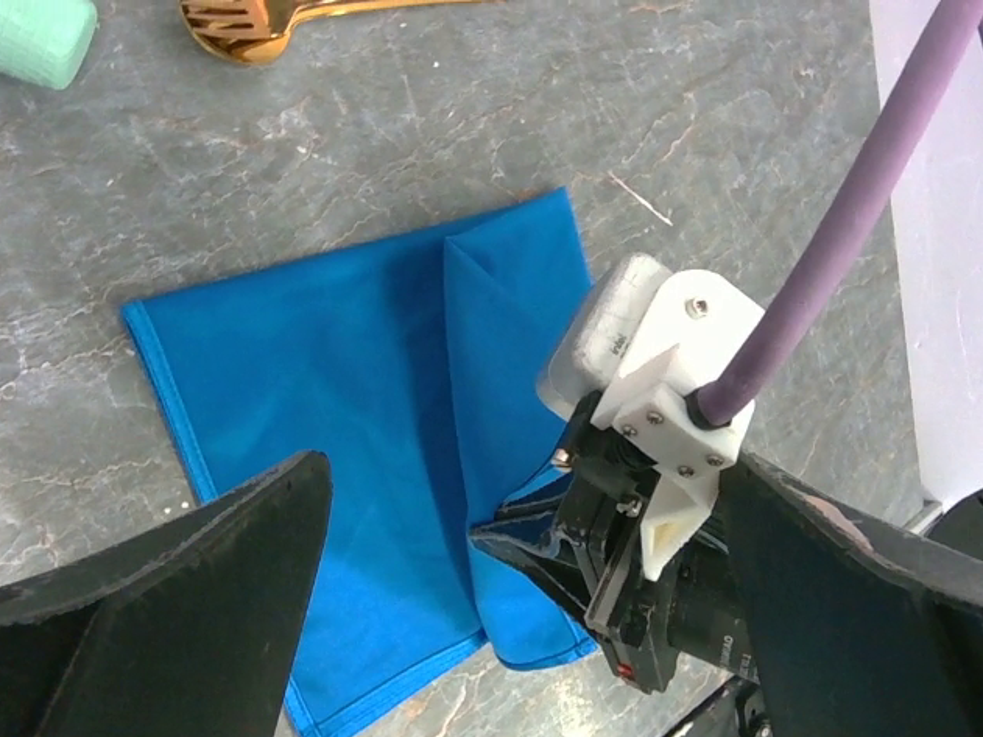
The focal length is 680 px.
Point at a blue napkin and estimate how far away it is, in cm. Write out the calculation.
Position in the image: (360, 354)
Edge pixels: (344, 250), (452, 666)
Size in the image = √((452 - 344)² + (666 - 250)²) = 430 px
True size ≈ 24.1 cm
Distance from the camera = focal length × true size / size in the image = 680 × 24.1 / 430 = 38.1 cm
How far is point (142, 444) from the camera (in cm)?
29.4
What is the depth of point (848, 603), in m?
0.088
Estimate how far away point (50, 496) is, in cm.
27.4
